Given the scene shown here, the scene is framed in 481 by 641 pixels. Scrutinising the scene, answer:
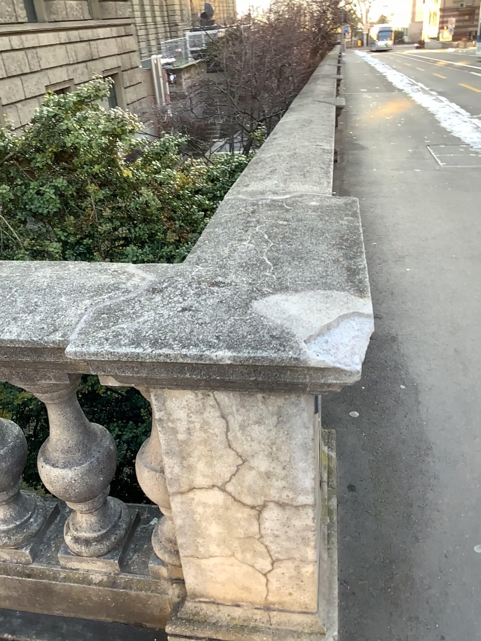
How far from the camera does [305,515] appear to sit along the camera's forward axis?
1214 mm

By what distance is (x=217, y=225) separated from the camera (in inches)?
56.6

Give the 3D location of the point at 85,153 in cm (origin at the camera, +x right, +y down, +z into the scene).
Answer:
(-72, -76, 249)

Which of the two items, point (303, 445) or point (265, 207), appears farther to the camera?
point (265, 207)

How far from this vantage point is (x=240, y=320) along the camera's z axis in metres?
0.96

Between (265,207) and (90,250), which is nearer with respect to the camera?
(265,207)

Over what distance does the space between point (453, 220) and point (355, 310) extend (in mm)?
4154

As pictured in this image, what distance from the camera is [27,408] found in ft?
8.19

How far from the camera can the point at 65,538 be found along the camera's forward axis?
60.0 inches

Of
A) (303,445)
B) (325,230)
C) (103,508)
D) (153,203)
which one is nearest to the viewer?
(303,445)

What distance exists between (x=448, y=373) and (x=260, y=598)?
5.39 feet

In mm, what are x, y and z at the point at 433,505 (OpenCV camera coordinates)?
(691, 685, 1887)

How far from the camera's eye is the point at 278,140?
261cm

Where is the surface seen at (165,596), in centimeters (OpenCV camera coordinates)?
(-21, 80, 150)

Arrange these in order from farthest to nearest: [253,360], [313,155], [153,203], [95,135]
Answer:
[153,203] → [95,135] → [313,155] → [253,360]

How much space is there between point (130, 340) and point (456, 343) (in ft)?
7.72

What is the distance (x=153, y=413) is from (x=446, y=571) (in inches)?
44.9

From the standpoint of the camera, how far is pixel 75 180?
8.85 ft

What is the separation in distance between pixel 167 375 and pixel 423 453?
1.50 metres

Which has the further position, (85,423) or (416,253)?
(416,253)

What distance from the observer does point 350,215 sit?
1427mm

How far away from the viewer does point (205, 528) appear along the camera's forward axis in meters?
1.29

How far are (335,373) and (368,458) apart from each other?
4.47 feet
